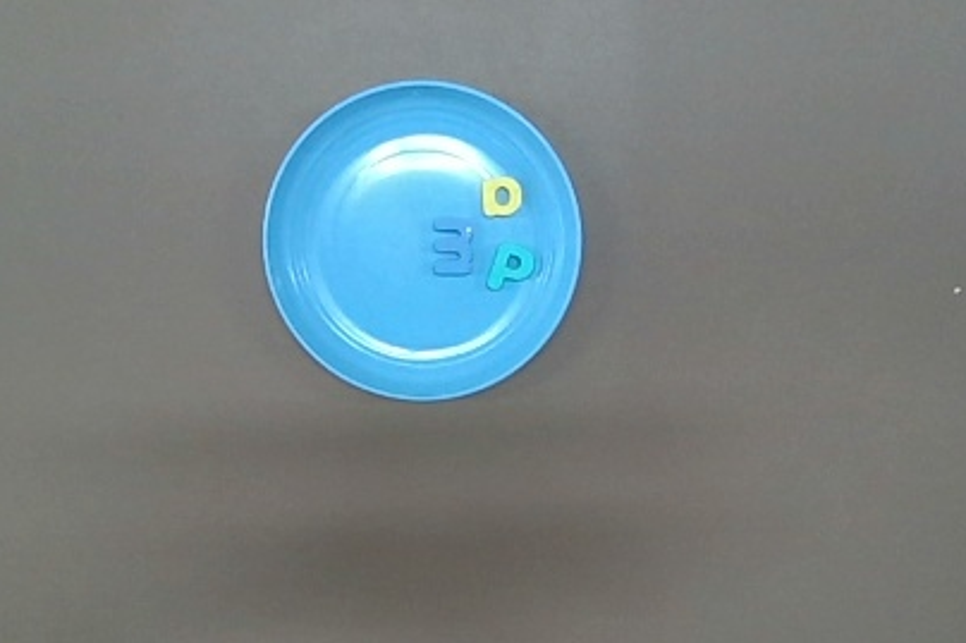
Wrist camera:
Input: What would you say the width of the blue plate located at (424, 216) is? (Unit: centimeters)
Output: Probably around 19.7 centimeters.
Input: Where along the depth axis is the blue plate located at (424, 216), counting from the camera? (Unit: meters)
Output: Maybe 0.587 meters.
